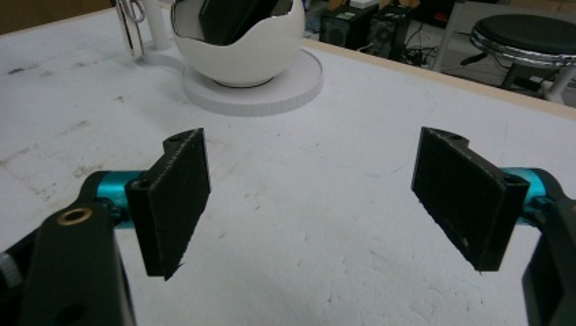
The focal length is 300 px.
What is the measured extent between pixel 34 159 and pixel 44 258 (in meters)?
0.26

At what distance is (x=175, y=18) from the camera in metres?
0.29

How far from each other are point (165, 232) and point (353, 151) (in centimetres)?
20.8

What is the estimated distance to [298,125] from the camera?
0.952 feet

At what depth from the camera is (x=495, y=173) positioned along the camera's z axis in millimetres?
78

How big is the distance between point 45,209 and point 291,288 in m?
0.18

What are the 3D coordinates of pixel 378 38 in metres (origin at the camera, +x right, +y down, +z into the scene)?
(0.497, -0.679, 1.611)

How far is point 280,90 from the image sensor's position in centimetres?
31.4

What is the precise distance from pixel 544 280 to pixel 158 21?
1.422 feet

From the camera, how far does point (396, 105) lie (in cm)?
32.1

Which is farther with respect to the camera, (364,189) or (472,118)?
(472,118)

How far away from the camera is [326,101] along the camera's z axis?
12.82 inches

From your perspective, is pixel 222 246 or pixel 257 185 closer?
pixel 222 246

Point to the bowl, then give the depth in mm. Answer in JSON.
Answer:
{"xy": [238, 52], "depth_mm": 264}

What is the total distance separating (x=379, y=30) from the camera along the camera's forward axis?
5.210 ft

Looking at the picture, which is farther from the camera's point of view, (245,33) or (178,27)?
(178,27)

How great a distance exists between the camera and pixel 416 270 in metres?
0.18

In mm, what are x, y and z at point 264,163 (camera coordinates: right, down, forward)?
(-20, 1, 249)
